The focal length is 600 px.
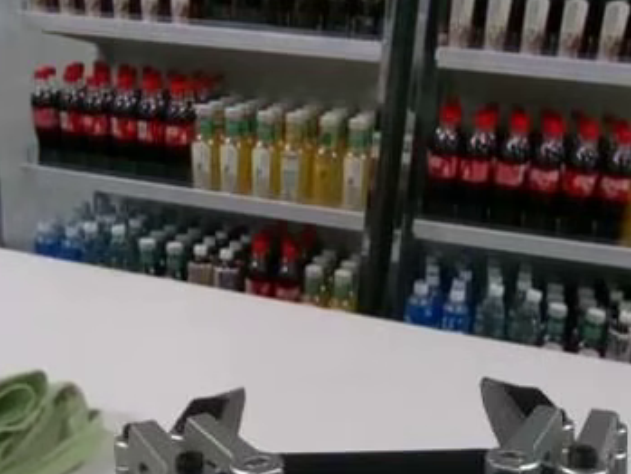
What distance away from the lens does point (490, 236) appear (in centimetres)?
123.9

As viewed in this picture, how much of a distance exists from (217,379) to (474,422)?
0.674 ft

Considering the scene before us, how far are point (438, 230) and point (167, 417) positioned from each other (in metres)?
0.93

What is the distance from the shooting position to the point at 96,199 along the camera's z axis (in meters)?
1.82

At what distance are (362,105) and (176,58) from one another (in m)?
0.54

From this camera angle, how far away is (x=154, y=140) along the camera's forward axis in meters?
1.44

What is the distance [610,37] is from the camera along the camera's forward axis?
3.800 ft

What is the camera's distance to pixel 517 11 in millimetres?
1211

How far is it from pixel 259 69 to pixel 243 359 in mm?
1258

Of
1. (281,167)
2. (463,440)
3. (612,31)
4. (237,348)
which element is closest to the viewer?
(463,440)

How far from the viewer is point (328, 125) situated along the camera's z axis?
1.34 metres

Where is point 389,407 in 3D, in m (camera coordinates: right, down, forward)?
(0.057, 0.133, 0.456)

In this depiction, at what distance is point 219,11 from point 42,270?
2.905 ft

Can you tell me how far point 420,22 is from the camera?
1.14 m

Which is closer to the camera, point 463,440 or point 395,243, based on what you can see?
point 463,440

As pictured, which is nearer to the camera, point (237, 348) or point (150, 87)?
point (237, 348)

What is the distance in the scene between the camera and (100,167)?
59.41 inches

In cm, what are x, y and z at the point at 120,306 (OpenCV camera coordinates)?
(-19.2, 6.9, 60.0)

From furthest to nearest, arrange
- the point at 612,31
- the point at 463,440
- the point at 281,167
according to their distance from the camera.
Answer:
the point at 281,167 → the point at 612,31 → the point at 463,440

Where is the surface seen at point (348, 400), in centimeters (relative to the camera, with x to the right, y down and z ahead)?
(2.5, 12.8, 46.2)

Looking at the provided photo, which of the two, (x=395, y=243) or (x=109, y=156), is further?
(x=109, y=156)

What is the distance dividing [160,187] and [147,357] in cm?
96.3

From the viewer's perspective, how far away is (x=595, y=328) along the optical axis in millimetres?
1229
